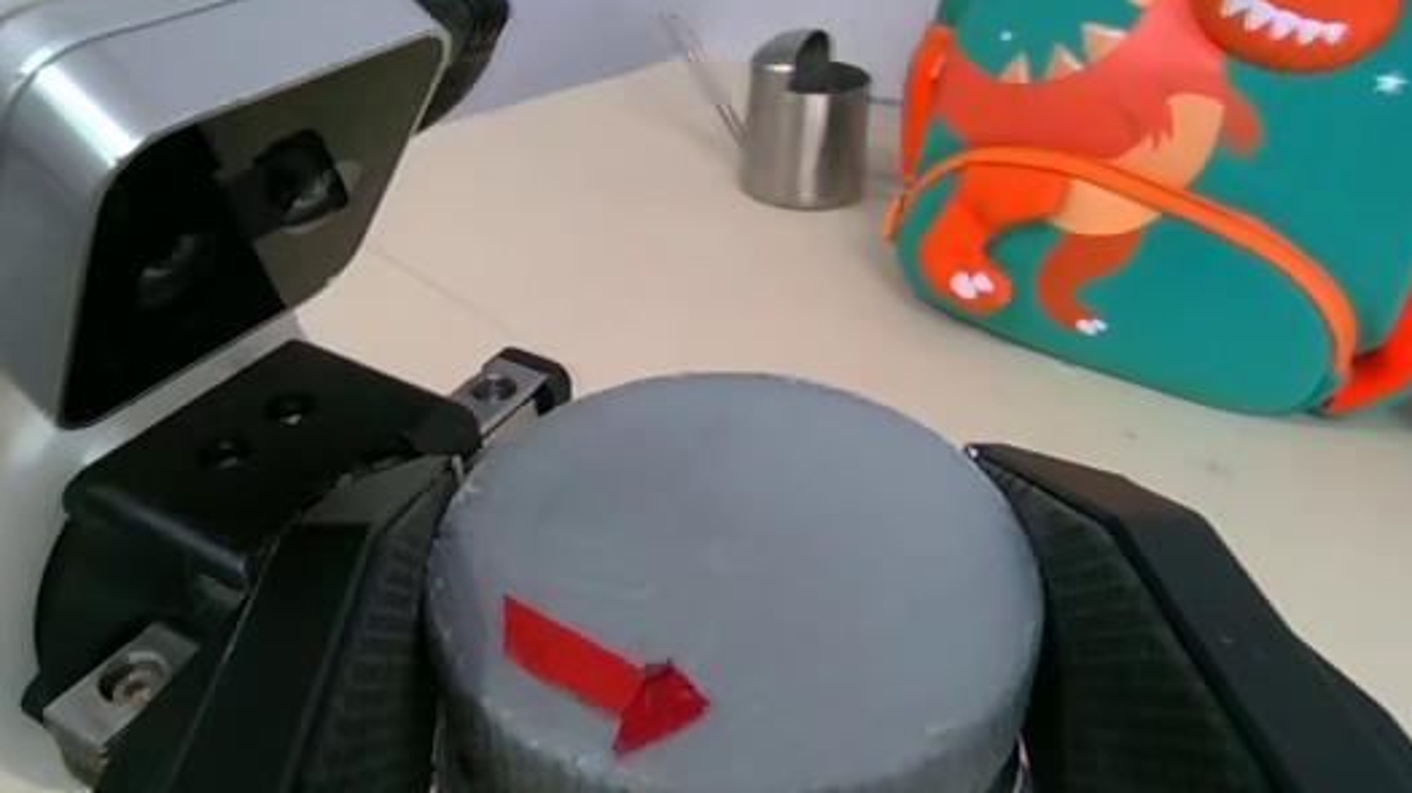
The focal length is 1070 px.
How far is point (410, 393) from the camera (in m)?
0.138
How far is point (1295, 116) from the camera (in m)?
0.421
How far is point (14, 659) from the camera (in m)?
0.126
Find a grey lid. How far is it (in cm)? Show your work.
Location: (762, 533)
Edges: (434, 630), (1039, 630)
Apparent size = 1039 - 434 = 605 px
Physical size ~ 4.6 cm
Distance from the camera = focal length * physical size / apparent size = 1070 * 4.6 / 605 = 8.1 cm
